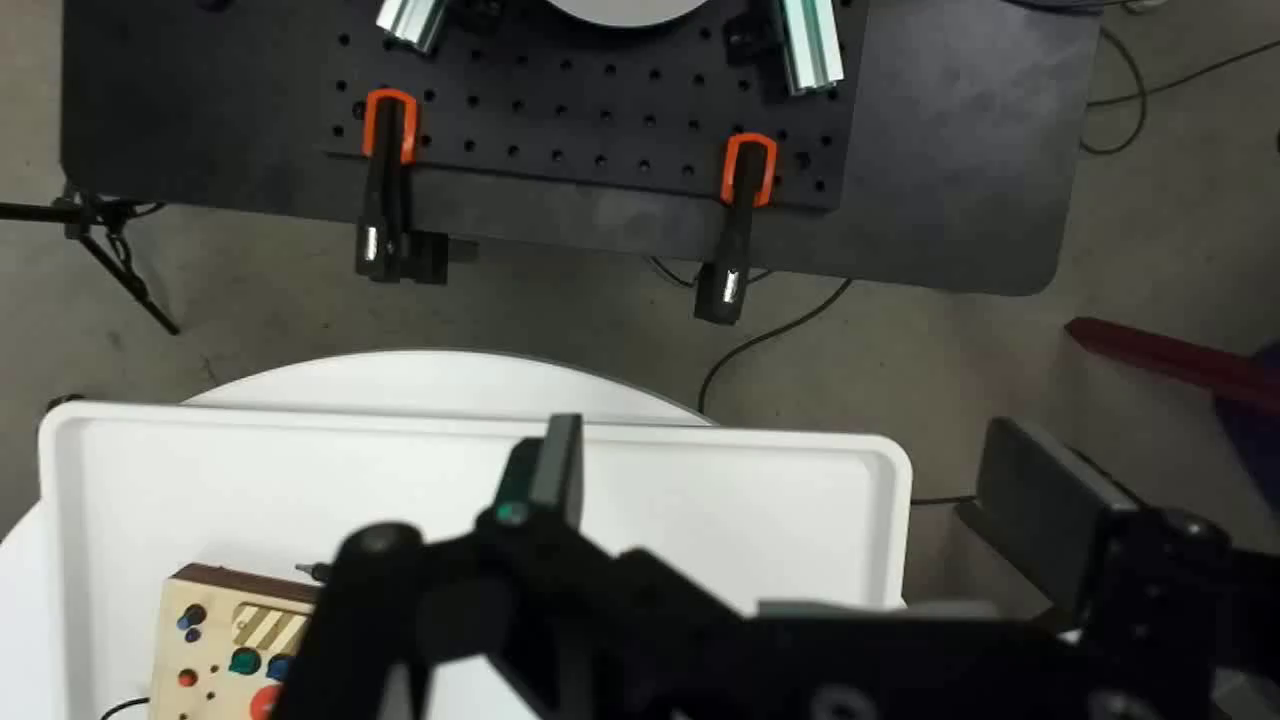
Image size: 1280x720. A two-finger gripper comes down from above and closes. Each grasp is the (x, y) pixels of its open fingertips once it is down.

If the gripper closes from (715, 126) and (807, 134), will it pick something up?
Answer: No

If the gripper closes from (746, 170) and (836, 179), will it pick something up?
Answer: No

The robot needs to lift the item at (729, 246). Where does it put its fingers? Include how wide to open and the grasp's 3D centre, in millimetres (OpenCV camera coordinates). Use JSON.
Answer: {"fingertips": [[704, 225], [763, 235]], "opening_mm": 38, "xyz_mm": [59, -84, 466]}

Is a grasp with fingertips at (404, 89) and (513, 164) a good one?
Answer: No

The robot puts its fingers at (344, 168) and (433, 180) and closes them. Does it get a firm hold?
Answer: Yes

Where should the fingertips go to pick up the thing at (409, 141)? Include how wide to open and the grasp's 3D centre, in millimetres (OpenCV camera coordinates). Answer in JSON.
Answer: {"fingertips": [[361, 182], [425, 189]], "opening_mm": 41, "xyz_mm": [-157, -112, 467]}

